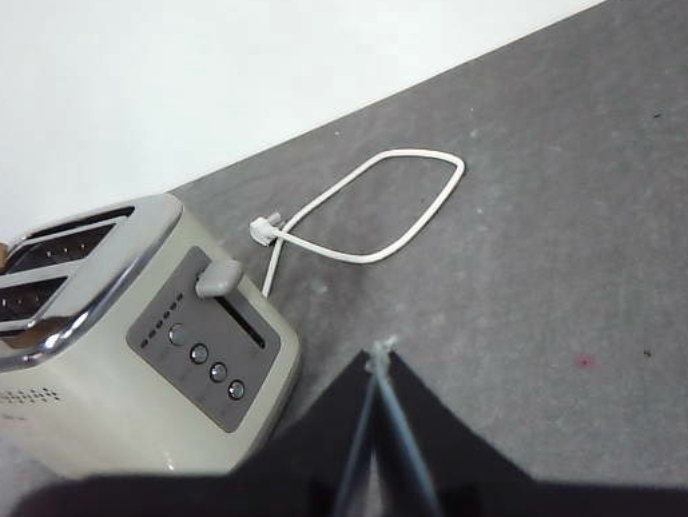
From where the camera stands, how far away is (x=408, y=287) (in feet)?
1.67

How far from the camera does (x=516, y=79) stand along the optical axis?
2.218 ft

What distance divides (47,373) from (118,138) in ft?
2.18

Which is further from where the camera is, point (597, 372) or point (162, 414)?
point (162, 414)

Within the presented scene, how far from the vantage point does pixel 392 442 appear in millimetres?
103

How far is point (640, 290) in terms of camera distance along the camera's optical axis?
0.38m

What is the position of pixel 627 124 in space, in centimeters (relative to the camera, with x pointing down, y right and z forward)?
(-11.7, 24.8, 51.1)

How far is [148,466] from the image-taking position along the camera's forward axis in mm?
418

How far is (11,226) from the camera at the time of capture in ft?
3.64

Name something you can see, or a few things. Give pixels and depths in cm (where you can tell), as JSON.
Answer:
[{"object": "short grey lever button", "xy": [219, 278], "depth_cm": 39.5}, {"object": "white power cord", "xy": [409, 233]}]

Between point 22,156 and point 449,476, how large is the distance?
107.4 centimetres

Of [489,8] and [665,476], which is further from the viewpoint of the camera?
[489,8]

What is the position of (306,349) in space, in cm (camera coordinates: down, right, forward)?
(7.8, -3.2, 52.1)

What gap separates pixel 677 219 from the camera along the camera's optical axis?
40.7 cm

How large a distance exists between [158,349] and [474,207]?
30.0 cm

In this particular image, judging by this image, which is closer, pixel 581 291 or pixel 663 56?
pixel 581 291

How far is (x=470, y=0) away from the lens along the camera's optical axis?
0.73 m

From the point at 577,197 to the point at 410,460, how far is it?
437mm
